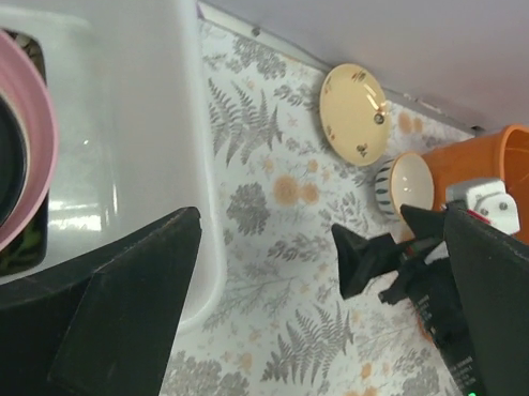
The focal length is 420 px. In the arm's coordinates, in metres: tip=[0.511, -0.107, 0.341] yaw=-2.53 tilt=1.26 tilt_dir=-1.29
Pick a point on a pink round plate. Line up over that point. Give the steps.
Pink round plate: at (16, 78)
Where the gripper would land: (70, 246)
Gap right in the picture ≈ -0.067 m
Gap up in the picture ≈ 0.112 m
Picture right, in the arm's axes = (cos(yaw), sin(yaw)) = (cos(-2.53), sin(-2.53)) = (-0.819, -0.574)
Picture up, in the arm's axes = (-sin(yaw), cos(yaw)) = (0.574, -0.819)
Move = gap right × picture right + gap up × picture up = -0.067 × (-0.819, -0.574) + 0.112 × (0.574, -0.819) = (0.119, -0.053) m
Target = tip + move = (0.511, -0.107) + (0.119, -0.053) = (0.630, -0.160) m
Length of the move = √(0.119² + (-0.053)²) = 0.130 m
Already lined up (within 0.02 m)? 0.130 ≥ 0.02, so no
